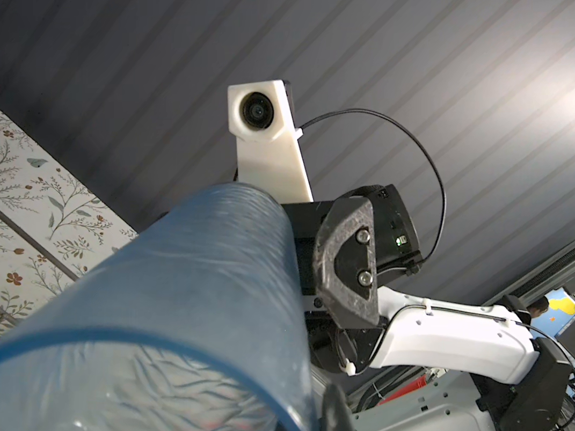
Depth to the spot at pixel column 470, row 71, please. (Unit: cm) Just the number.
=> 56.1
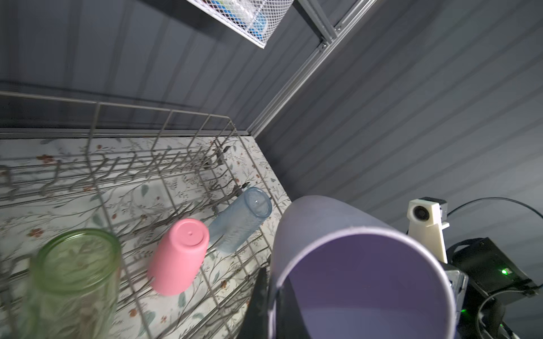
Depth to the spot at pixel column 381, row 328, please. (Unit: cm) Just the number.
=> 10.2
